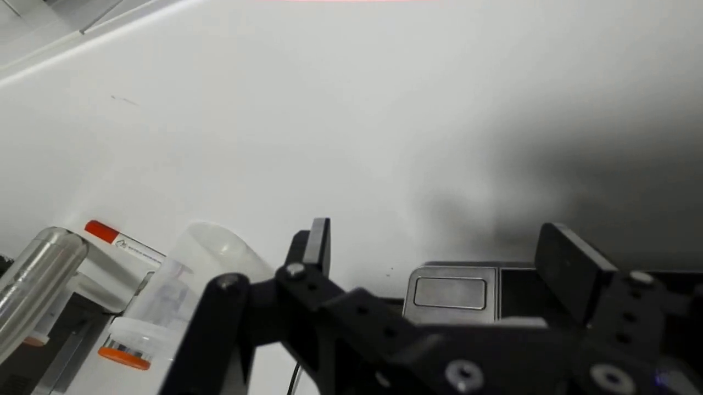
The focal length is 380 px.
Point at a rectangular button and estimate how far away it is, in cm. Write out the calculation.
Pixel: (457, 292)
Edge pixels: (415, 291), (485, 294)
Size in the image = √((485 − 415)² + (294 − 291)²) = 70 px
Physical size ≈ 5.8 cm
Depth = focal length × physical size ÷ size in the image = 380 × 5.8 ÷ 70 = 31.5 cm
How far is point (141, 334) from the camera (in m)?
0.343
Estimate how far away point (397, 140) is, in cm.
25.4
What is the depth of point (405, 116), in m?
0.237
